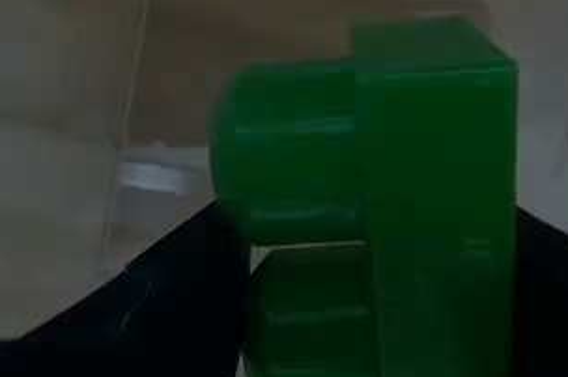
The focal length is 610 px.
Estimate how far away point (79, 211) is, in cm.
14.6
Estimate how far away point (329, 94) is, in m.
0.08
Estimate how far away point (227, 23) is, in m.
0.14
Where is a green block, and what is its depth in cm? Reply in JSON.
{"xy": [363, 140], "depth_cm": 7.6}
